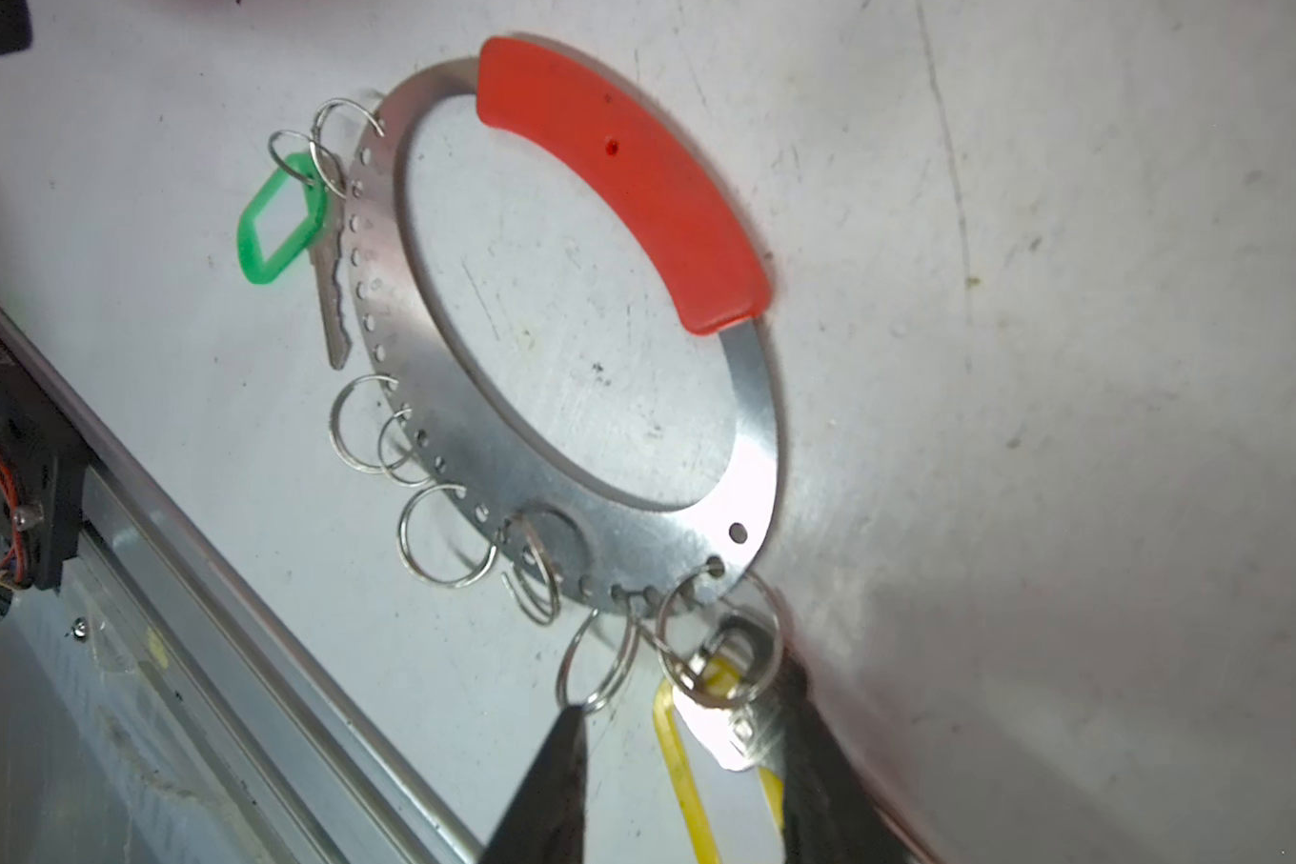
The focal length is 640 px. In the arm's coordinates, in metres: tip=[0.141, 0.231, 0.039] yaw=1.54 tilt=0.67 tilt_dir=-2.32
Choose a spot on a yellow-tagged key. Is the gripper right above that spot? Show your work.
Yellow-tagged key: at (732, 695)
Going straight down, the gripper lands at: (742, 661)
Gap right in the image ≈ -0.002 m
Gap up in the image ≈ -0.005 m
Image right, in the arm's axes = (cos(yaw), sin(yaw)) = (cos(1.54), sin(1.54)) = (0.031, 1.000)
Image up, in the arm's axes = (-sin(yaw), cos(yaw)) = (-1.000, 0.031)
Move = gap right × image right + gap up × image up = -0.002 × (0.031, 1.000) + (-0.005) × (-1.000, 0.031) = (0.005, -0.002) m
Goal = tip + move = (0.141, 0.231) + (0.005, -0.002) = (0.146, 0.229) m
Distance to move = √(0.005² + (-0.002)²) = 0.005 m
Lined up (within 0.02 m)? 0.005 < 0.02, so yes
